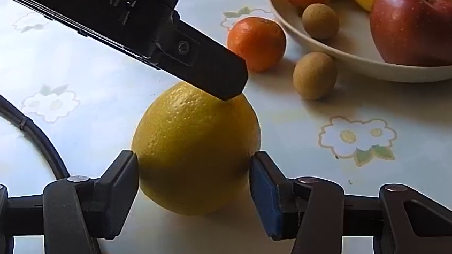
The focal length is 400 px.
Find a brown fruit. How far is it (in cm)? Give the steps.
Pixel: (314, 75)
Edge pixels: (315, 52), (315, 99)
Size in pixels = 99 − 52 = 47 px
Actual size ≈ 2.9 cm
Depth = focal length × actual size / size in pixels = 400 × 2.9 / 47 = 24.7 cm
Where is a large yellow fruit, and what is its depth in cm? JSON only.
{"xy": [196, 143], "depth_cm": 13.0}
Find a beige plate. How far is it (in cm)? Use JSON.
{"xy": [353, 27], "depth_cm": 29.6}
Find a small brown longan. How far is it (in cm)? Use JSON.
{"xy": [320, 22], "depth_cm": 27.5}
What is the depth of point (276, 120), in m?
0.23
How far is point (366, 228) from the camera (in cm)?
8.4
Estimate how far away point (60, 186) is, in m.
0.09
